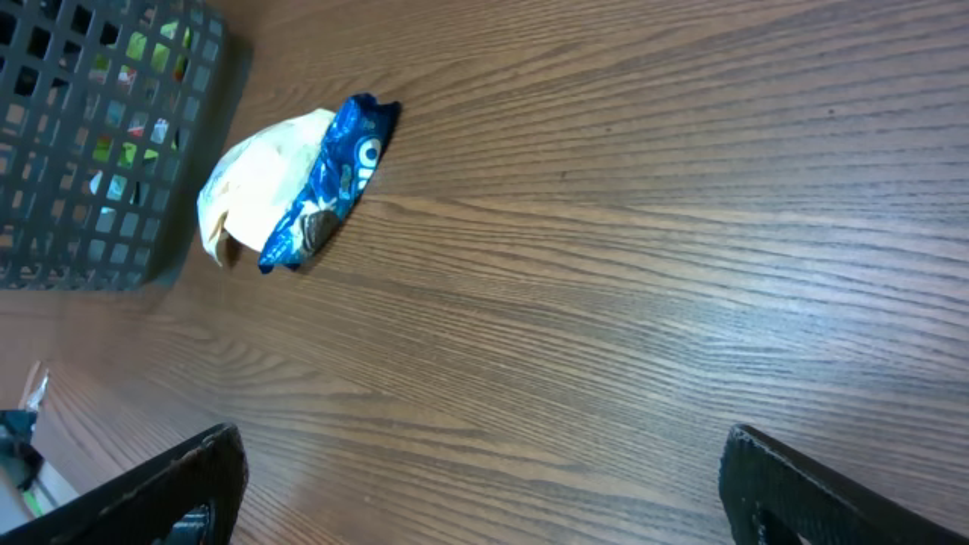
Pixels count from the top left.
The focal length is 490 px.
Along the tool axis, the blue packet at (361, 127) sits beyond the tool tip by 14.0 in.
Compared with the jaws, the blue packet is off to the left.
